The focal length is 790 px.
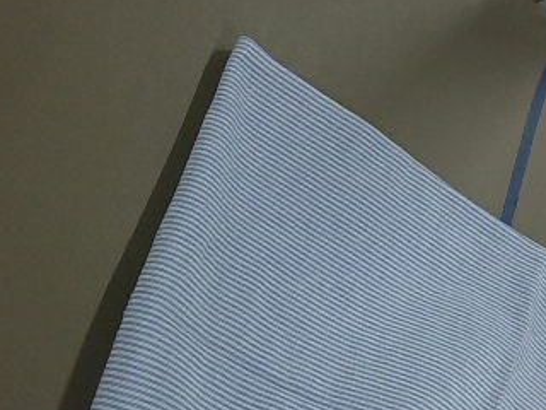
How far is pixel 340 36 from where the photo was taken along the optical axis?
0.410 meters

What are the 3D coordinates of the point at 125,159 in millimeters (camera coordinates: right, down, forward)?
(-60, -18, 326)

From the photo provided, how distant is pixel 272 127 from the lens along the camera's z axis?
0.371m

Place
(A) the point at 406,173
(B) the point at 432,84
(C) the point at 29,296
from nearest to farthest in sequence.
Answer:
(C) the point at 29,296
(A) the point at 406,173
(B) the point at 432,84

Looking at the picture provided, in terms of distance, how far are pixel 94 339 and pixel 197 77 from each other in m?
0.123

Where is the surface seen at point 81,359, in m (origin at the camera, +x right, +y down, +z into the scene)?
(-0.072, 0.058, 0.299)

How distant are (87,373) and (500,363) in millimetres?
237

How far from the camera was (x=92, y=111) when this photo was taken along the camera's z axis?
32.1cm

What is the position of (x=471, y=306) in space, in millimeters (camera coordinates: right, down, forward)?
(108, 55, 427)

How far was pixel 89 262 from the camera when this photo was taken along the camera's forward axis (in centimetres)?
30.8

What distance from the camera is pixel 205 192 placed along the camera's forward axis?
1.127ft

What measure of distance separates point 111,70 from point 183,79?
34 mm

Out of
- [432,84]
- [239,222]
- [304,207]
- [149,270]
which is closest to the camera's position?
[149,270]

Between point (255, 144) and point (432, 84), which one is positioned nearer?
point (255, 144)

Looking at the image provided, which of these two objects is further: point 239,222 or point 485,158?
point 485,158

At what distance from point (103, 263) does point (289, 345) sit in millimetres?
94

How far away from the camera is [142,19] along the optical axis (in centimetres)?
34.2

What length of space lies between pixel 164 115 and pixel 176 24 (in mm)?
43

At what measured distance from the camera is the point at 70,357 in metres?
0.297

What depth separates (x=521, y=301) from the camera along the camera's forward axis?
1.457ft

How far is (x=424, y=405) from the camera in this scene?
39.2cm

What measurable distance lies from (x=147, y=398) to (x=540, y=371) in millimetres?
250

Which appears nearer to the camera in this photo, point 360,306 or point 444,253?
point 360,306
